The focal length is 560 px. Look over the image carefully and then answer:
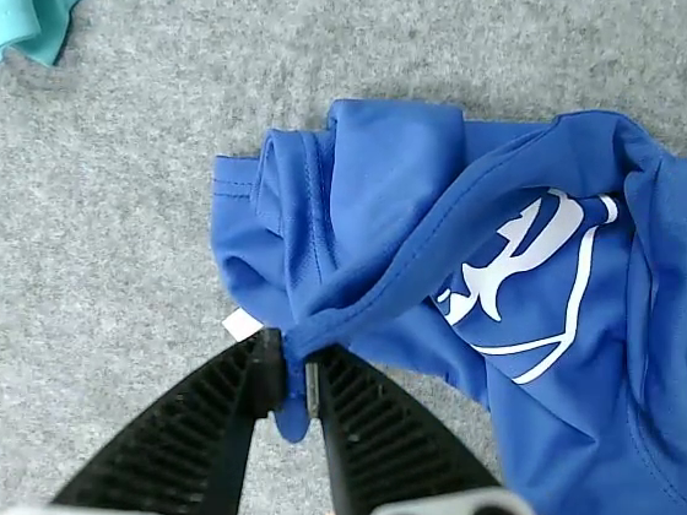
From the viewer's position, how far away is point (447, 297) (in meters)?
0.227

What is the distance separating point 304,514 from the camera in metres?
0.275

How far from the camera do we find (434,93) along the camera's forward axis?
25.0 cm

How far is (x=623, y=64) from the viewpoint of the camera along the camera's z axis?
249mm

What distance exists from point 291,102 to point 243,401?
0.171m

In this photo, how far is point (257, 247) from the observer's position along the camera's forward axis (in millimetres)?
227

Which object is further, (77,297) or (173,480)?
(77,297)

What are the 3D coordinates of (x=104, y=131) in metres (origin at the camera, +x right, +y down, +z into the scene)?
(-0.110, -0.058, 0.251)

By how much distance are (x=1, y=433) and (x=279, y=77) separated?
0.224 meters

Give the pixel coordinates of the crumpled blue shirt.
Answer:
(399, 188)

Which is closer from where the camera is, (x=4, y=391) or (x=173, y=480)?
(x=173, y=480)

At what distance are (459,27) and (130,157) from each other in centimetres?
15.8

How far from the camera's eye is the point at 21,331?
0.266m

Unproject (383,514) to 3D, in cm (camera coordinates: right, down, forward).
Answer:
(0.5, 3.4, 7.5)

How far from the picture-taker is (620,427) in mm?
233

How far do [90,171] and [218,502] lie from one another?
8.25 inches

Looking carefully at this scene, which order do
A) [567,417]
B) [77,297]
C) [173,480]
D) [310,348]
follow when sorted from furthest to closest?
1. [77,297]
2. [567,417]
3. [310,348]
4. [173,480]

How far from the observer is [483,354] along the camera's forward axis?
0.231m
